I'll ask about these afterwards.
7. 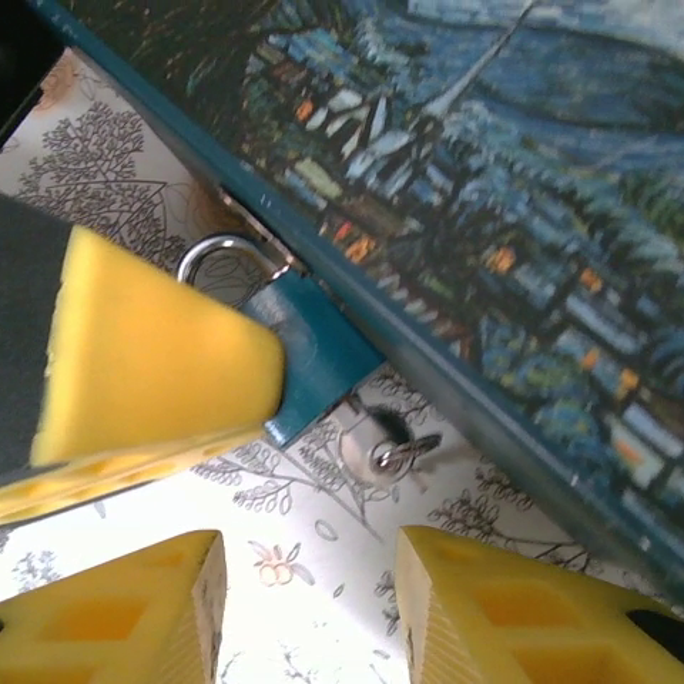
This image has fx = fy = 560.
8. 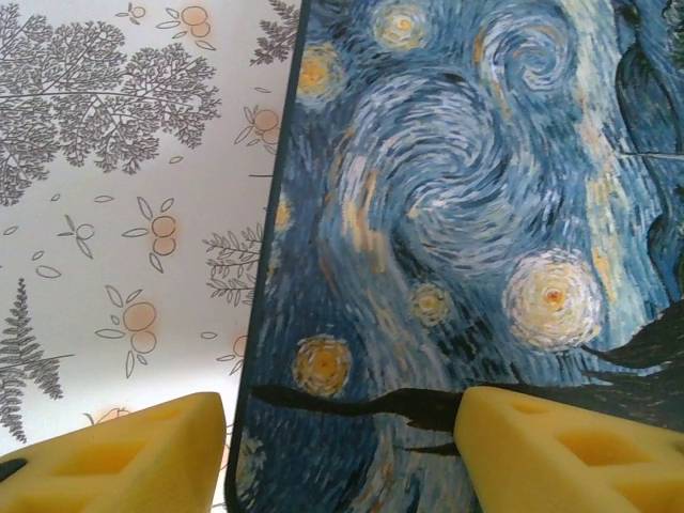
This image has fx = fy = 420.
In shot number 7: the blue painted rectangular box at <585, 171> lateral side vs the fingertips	right
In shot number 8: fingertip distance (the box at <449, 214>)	5.0 cm
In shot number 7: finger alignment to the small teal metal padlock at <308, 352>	left by 0.0 cm, up by 2.9 cm
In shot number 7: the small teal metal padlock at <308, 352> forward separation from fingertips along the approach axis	1.7 cm
